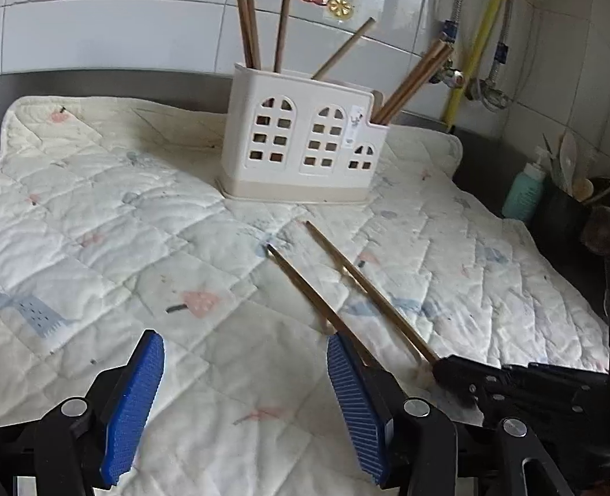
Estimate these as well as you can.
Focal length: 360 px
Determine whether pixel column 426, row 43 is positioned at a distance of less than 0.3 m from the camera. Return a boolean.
False

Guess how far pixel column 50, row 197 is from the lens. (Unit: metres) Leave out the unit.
0.290

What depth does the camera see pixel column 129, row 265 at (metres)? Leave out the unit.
0.244

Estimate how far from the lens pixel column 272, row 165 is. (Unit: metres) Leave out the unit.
0.376

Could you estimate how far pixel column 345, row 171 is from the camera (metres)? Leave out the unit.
0.419

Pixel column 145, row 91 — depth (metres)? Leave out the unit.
0.418

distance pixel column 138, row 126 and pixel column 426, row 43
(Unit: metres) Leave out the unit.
0.509

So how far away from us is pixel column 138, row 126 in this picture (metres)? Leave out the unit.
0.429

